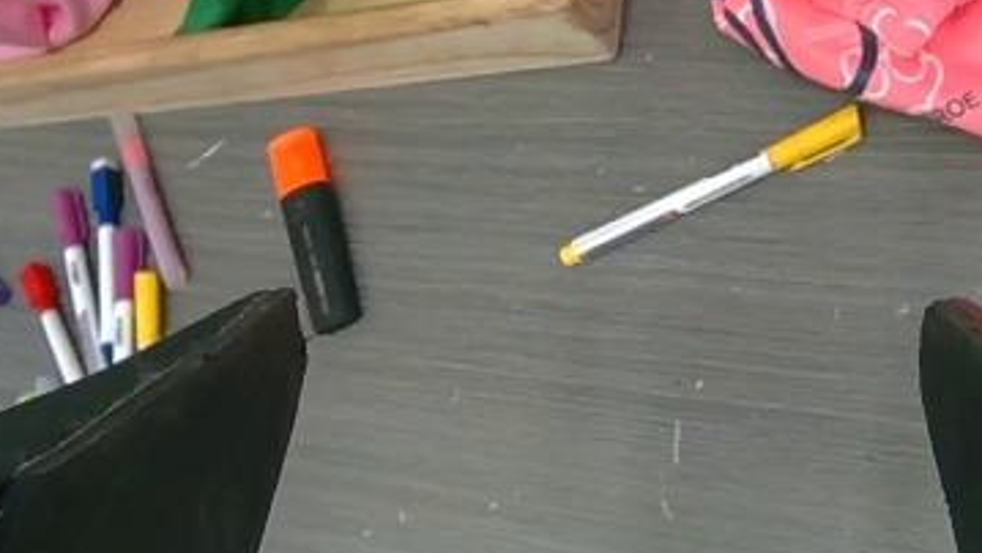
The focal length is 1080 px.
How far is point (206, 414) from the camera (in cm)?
11.6
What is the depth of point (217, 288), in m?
0.548
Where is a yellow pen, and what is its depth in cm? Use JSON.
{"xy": [835, 135], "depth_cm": 44.1}
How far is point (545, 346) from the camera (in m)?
0.470
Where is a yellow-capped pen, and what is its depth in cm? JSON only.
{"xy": [149, 288], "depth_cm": 55.2}
